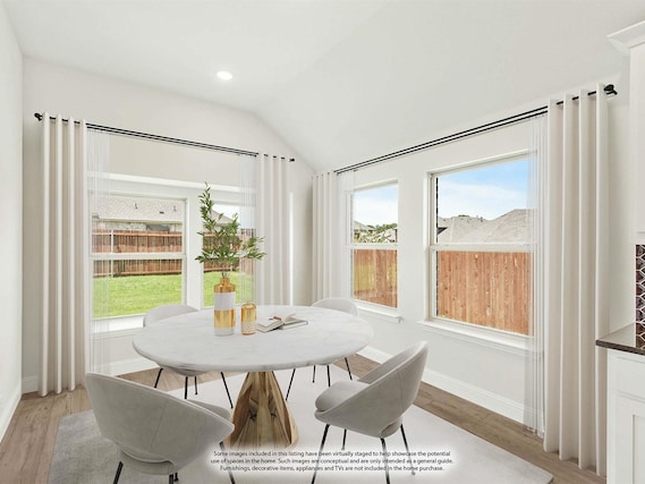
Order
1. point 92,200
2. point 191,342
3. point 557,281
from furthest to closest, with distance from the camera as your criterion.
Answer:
point 92,200
point 557,281
point 191,342

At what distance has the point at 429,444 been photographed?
2.11 meters

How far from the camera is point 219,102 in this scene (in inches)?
150

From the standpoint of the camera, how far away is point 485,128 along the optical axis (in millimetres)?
2519

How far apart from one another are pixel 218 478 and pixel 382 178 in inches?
115

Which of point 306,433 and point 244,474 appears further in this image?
point 306,433

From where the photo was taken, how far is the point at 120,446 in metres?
1.32

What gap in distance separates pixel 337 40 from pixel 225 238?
186cm

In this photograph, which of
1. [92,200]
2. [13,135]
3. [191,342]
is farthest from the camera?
[92,200]

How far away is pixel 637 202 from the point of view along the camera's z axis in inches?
63.2

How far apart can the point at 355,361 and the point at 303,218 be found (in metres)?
1.92

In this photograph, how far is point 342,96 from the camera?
3206mm

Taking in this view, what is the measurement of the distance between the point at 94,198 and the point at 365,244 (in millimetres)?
2722

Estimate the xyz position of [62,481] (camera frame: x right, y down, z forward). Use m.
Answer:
(-1.38, 1.27, 1.85)

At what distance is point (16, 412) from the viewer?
2.61 meters

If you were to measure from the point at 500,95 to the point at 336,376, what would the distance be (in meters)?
2.72

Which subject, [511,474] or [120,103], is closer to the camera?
[511,474]

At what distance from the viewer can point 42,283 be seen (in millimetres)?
2898

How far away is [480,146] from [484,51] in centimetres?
69

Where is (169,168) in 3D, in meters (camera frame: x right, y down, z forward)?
(-1.60, -0.77, 3.60)

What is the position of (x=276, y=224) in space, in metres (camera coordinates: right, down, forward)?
(-0.55, -0.20, 4.07)

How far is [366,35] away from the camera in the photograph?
252 cm
